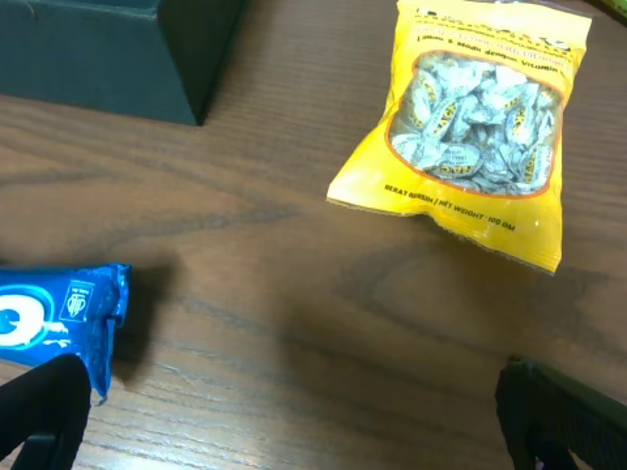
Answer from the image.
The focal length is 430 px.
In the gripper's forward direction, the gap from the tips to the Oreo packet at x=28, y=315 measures 6.7 cm.
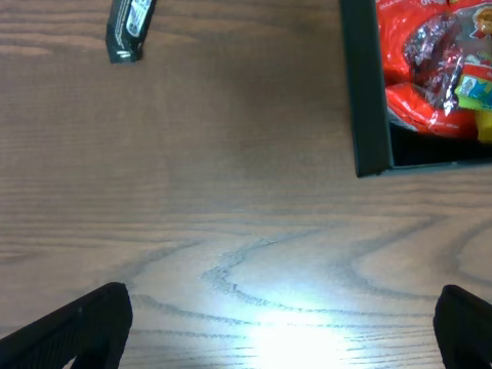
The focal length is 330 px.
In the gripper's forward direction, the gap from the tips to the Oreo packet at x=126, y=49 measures 23.6 cm.
